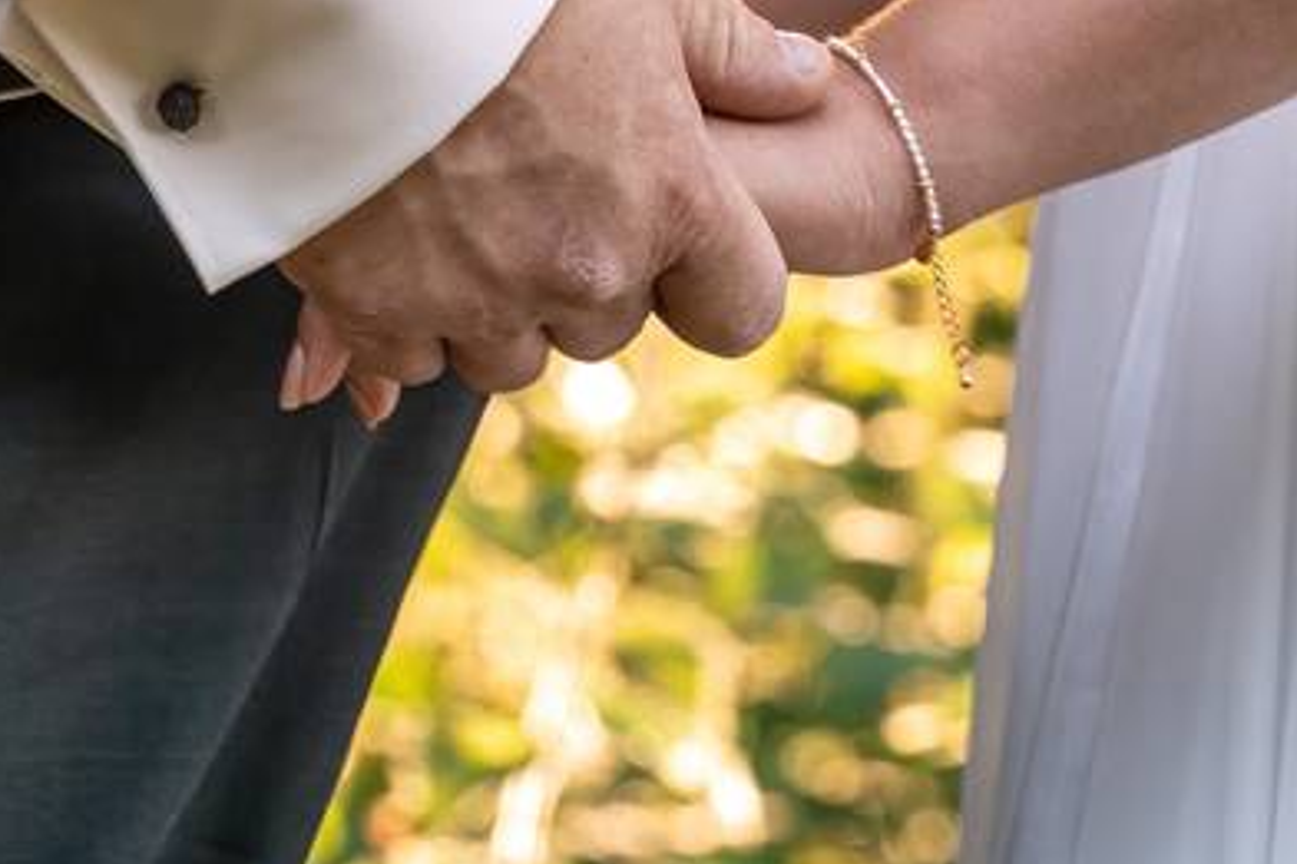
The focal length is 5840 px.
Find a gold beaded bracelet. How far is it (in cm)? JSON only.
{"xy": [924, 203], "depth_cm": 123.3}
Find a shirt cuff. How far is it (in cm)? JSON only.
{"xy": [325, 1], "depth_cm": 113.6}
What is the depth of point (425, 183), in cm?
116.4
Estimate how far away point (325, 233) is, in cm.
116.8
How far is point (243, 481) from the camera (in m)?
1.233
